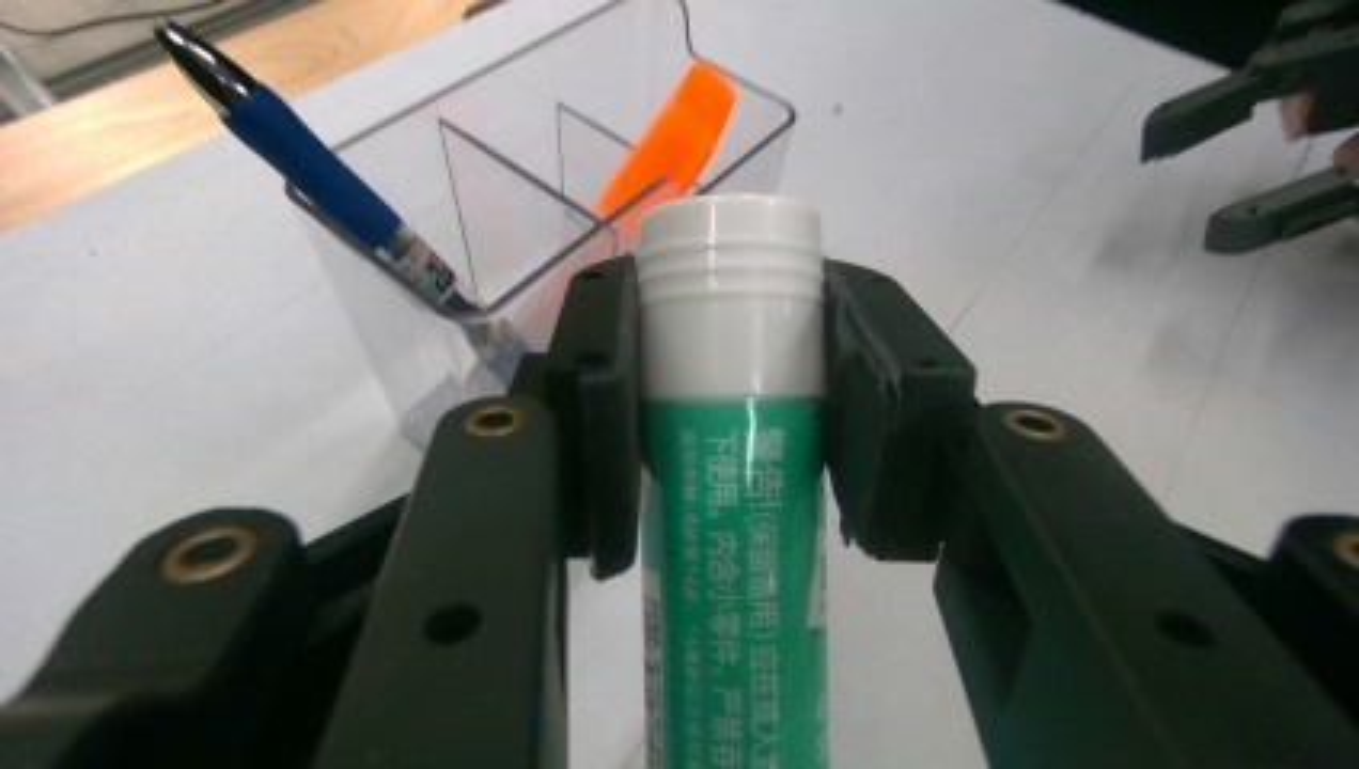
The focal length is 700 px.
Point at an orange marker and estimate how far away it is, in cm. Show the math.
Location: (677, 145)
Opposite edges: (642, 135), (697, 173)
Apparent size = √((697 − 642)² + (173 − 135)²) = 67 px
Actual size ≈ 1.7 cm
Depth = focal length × actual size ÷ apparent size = 700 × 1.7 ÷ 67 = 17.8 cm
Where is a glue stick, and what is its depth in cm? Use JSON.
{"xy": [729, 248], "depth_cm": 8.3}
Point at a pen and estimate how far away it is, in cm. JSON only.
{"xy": [258, 116], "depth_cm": 13.3}
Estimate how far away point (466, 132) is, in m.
0.181
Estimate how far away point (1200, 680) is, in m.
0.046
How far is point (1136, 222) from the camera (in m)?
0.328
